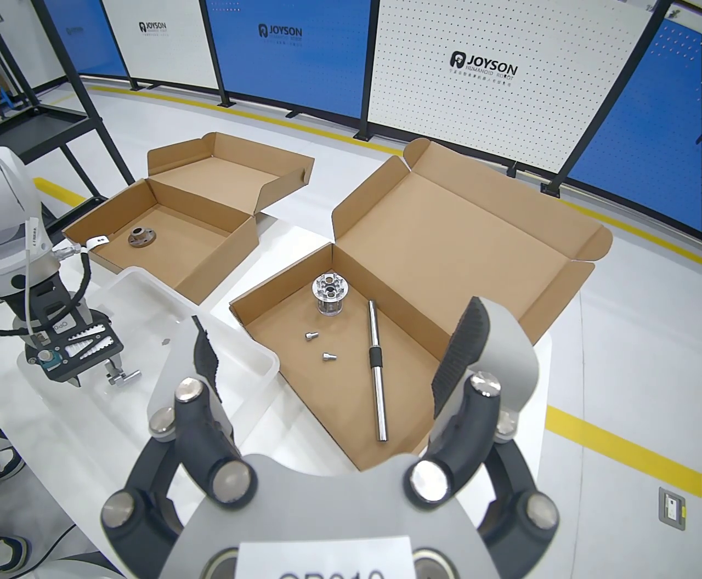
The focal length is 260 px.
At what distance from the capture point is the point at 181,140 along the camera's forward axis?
5.367ft

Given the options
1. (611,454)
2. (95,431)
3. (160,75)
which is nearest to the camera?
(95,431)

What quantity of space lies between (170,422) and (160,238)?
601 millimetres

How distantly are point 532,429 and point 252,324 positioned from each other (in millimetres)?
452

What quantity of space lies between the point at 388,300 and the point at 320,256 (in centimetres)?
14.0

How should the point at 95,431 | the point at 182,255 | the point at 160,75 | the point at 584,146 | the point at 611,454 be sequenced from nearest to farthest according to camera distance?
the point at 95,431
the point at 182,255
the point at 611,454
the point at 584,146
the point at 160,75

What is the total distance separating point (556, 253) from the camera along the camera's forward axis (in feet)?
1.23

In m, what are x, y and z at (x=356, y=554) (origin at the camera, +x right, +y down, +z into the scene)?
(0.001, 0.047, 0.048)

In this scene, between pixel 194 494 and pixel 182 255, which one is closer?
pixel 194 494

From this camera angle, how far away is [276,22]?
142.4 centimetres

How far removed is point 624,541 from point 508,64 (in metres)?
1.89

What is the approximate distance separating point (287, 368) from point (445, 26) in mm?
1703

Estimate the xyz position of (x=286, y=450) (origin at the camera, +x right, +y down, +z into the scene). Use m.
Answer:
(-0.080, 0.204, 0.348)

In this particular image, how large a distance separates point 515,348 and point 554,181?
1.91 meters

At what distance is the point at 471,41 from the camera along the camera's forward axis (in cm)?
117.9

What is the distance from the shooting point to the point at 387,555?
48mm

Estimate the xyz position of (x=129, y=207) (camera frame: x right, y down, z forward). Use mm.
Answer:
(-479, -190, 560)

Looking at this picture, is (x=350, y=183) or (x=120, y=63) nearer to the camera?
(x=350, y=183)

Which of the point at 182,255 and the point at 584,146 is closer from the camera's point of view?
the point at 182,255

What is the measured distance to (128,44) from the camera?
182.2 centimetres

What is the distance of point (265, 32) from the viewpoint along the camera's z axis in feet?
4.87

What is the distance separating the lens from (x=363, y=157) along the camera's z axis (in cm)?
157.6

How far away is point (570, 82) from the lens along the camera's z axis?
1134 mm
